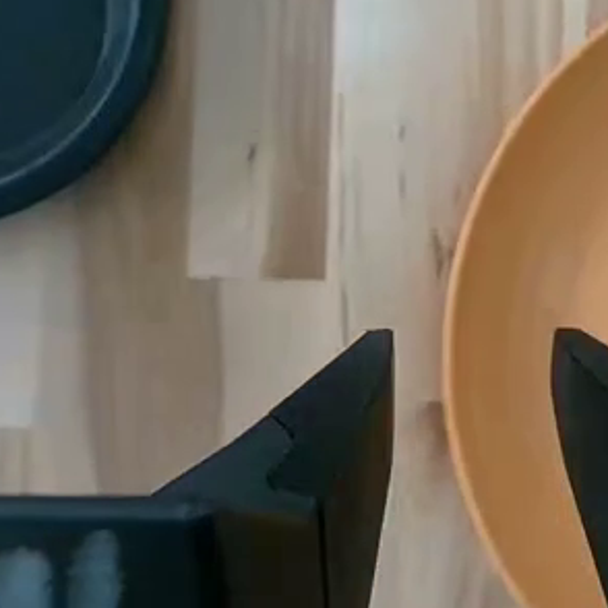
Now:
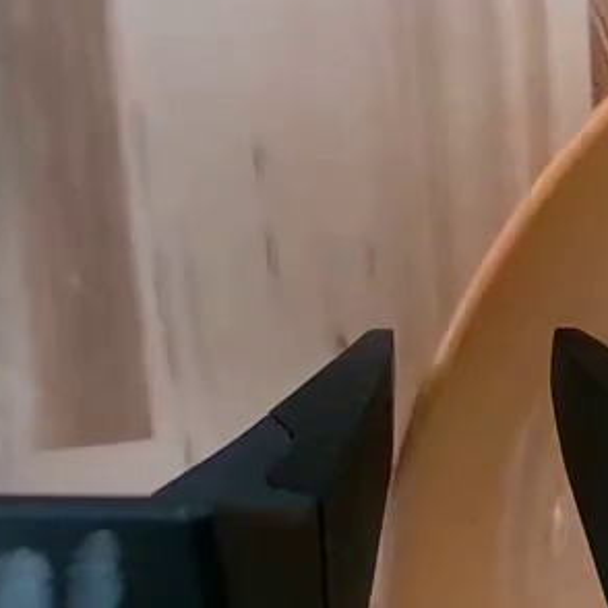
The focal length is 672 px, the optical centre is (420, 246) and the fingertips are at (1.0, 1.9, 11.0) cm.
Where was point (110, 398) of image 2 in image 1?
[305, 253]
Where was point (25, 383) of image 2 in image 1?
[262, 237]
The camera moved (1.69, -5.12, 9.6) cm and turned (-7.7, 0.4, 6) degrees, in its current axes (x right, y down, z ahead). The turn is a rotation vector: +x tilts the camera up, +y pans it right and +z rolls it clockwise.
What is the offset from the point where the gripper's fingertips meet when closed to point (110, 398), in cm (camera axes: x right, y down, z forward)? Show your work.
Match in image 1: (305, 253)
Lens distortion: small
With the camera's turn undone = (305, 253) rotated by (7.7, -0.4, -6) degrees = (296, 175)
Shift in y = 175 - 398 = -223 px
Pixels from centre = 175 - 246 = -71 px
Depth = (focal length * move down - pixels from centre * move ahead) / shift = (672 * (-5.12) - (-71) * 9.6) / (-223) = (-3440.64 - (-681.6)) / (-223) = -2759.04 / (-223) = 12.4 cm
Right of the camera = (x - centre x) * depth / focal length = (110 - 420) * 12.4 / 672 = -5.7 cm
Down from the camera = (y - centre y) * depth / focal length = (398 - 246) * 12.4 / 672 = 2.8 cm
Offset = (right, down, depth) - fingertips = (-5.7, 2.8, 12.4) - (1.0, 1.9, 11.0) = (-6.7, 0.9, 1.4) cm
Between the fingers? no
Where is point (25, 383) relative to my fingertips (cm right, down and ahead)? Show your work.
Match in image 1: (262, 237)
Lens distortion: small
With the camera's turn undone = (262, 237) rotated by (7.7, -0.4, -6) degrees = (251, 163)
Shift in x = 251 - 25 = 226 px
Pixels from centre = 251 - 420 = -169 px
Depth = (focal length * move right - pixels from centre * move ahead) / shift = (672 * 1.69 - (-169) * 9.6) / 226 = (1135.68 - (-1622.4)) / 226 = 2758.08 / 226 = 12.2 cm
Right of the camera = (x - centre x) * depth / focal length = (25 - 420) * 12.2 / 672 = -7.2 cm
Down from the camera = (y - centre y) * depth / focal length = (383 - 246) * 12.2 / 672 = 2.5 cm
Offset = (right, down, depth) - fingertips = (-7.2, 2.5, 12.2) - (1.0, 1.9, 11.0) = (-8.2, 0.6, 1.2) cm
Between the fingers? no
